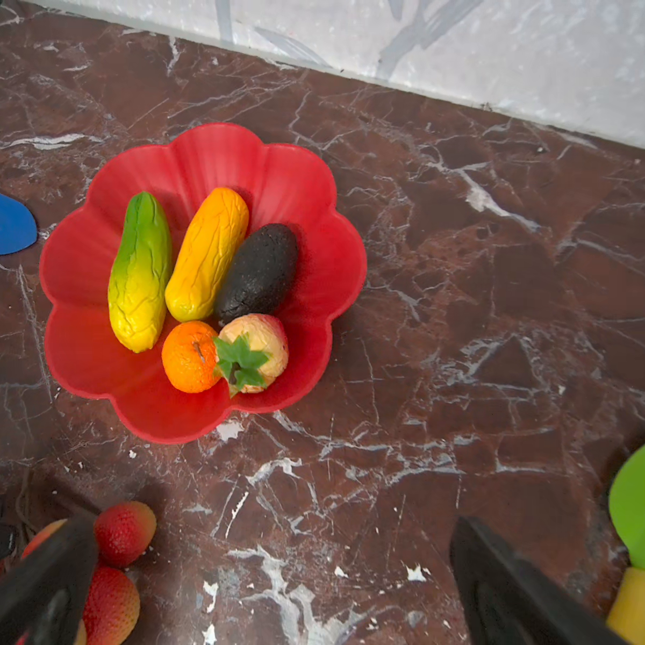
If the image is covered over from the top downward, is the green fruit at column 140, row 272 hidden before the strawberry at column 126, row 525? Yes.
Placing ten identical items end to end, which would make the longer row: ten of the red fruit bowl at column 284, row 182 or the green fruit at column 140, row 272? The red fruit bowl.
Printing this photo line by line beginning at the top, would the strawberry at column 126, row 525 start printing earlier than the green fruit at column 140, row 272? No.
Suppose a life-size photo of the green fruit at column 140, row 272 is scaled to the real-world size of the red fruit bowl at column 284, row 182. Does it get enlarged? Yes.
